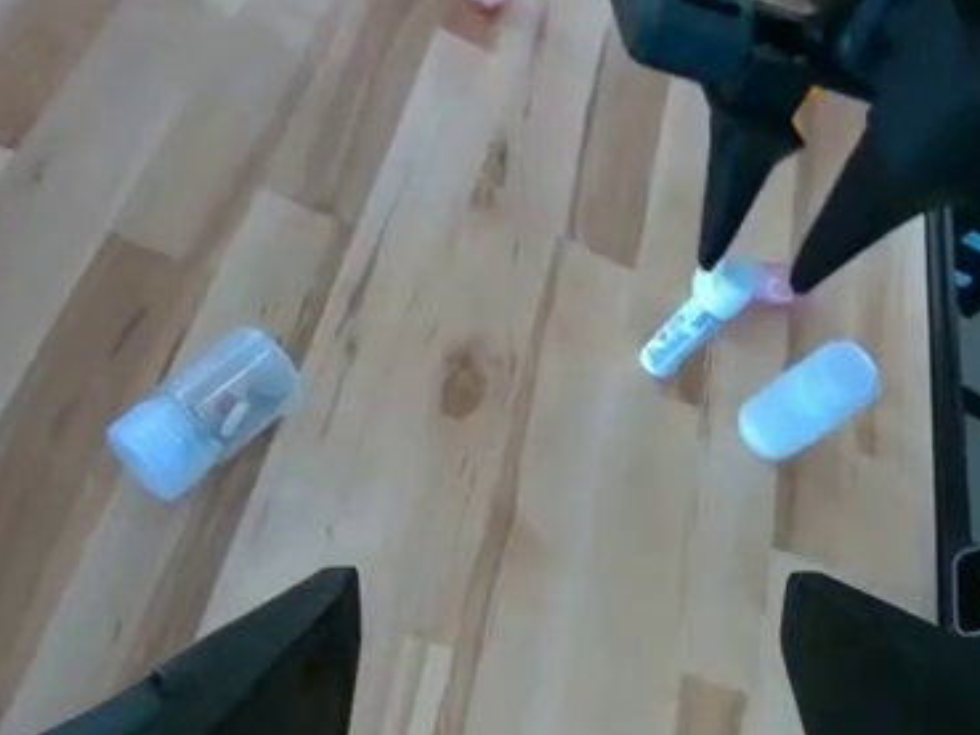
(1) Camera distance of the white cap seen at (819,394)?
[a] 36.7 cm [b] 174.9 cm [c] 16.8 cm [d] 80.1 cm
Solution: [a]
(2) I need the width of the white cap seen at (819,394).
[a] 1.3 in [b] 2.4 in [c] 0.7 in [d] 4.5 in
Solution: [a]
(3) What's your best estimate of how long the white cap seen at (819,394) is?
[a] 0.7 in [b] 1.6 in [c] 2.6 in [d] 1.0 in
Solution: [c]
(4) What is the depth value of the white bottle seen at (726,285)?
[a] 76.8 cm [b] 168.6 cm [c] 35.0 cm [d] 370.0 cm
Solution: [c]
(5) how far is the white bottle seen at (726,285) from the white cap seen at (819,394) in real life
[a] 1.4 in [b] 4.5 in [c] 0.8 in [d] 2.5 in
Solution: [d]
